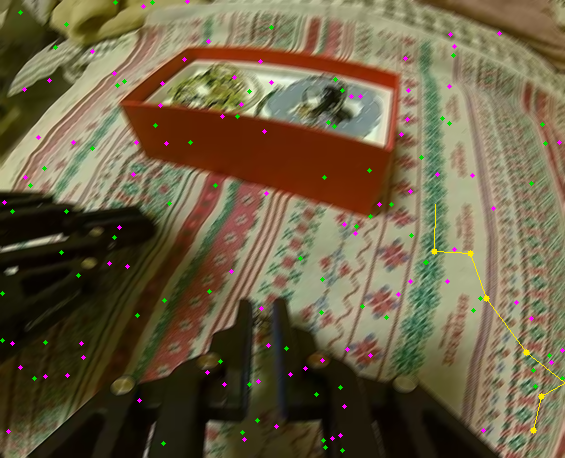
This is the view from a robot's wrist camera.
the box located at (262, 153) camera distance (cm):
16
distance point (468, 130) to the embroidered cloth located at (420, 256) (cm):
15
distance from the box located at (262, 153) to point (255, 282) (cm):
7
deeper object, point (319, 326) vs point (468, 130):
point (468, 130)
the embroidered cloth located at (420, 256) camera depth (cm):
15
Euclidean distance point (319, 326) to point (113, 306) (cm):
12
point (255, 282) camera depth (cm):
15
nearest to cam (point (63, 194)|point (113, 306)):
point (113, 306)
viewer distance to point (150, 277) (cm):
15
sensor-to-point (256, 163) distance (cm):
17
